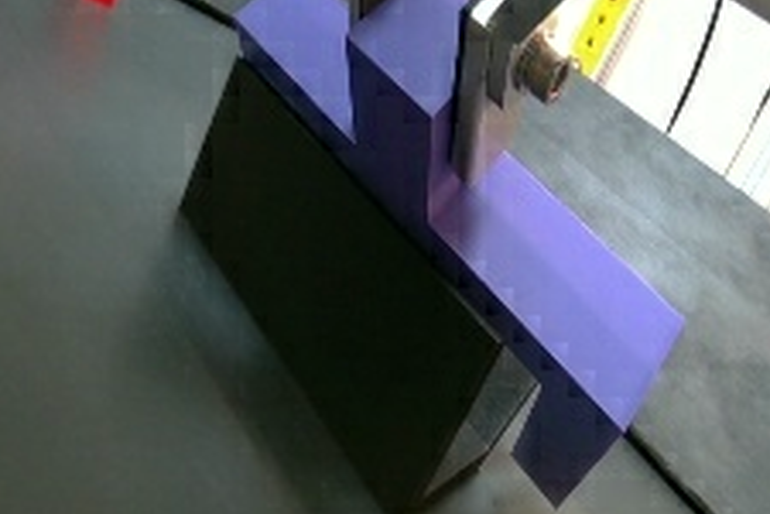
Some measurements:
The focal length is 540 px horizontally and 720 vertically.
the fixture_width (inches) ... 2.1
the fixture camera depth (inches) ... 6.4
